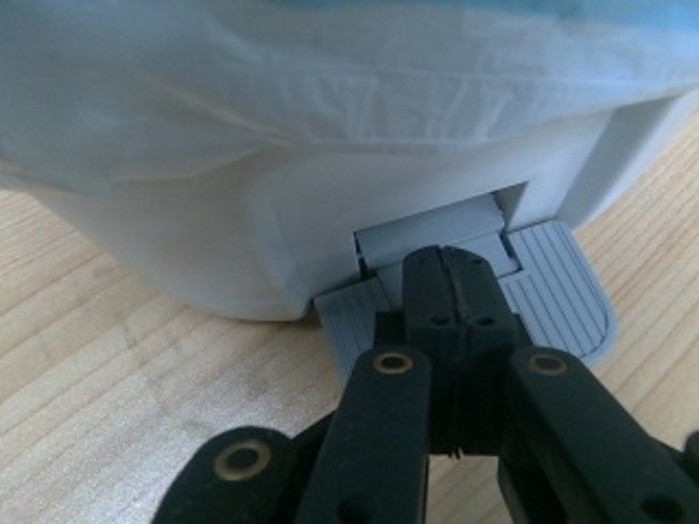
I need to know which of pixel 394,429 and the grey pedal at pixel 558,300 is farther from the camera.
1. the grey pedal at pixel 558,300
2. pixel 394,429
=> 1
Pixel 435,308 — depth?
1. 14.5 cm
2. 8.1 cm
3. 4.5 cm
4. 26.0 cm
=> 2
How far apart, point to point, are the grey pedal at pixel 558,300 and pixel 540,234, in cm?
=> 1.8 cm
